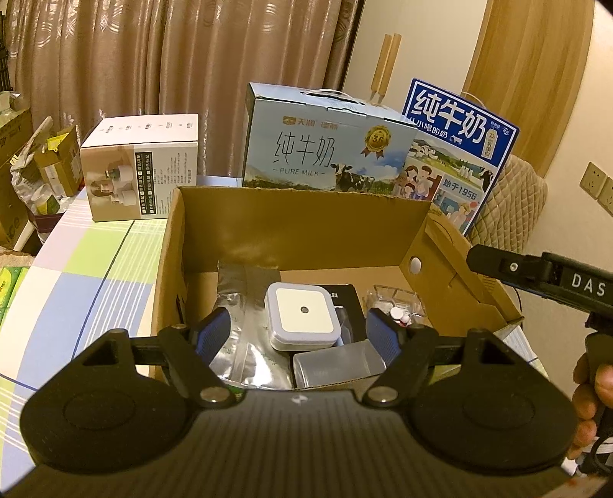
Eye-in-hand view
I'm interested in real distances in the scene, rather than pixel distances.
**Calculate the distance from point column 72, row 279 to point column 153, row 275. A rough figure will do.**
12 centimetres

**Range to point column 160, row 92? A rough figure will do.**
103 centimetres

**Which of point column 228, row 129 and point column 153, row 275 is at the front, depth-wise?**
Point column 153, row 275

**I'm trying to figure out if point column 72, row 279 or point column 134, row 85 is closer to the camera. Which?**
Point column 72, row 279

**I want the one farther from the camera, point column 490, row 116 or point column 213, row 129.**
Point column 213, row 129

